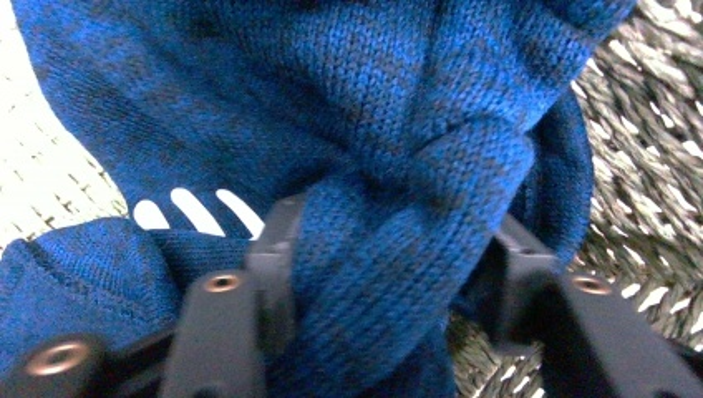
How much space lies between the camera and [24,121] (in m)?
0.160

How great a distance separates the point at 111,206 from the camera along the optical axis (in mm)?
159

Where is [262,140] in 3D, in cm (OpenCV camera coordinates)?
(-2.4, -1.6, 9.7)

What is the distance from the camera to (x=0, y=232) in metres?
0.156

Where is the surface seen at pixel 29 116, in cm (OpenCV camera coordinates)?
(-14.4, -3.7, 16.0)

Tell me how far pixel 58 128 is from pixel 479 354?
0.219 m

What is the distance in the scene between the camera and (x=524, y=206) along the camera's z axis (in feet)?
0.355

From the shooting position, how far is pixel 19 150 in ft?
0.521

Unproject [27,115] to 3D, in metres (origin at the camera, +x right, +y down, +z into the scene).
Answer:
(-0.145, -0.038, 0.160)

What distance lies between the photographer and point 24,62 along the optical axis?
0.528 feet

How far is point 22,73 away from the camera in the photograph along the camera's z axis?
0.161m

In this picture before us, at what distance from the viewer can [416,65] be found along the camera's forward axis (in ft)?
0.257

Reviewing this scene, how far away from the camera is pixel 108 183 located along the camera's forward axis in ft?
0.525
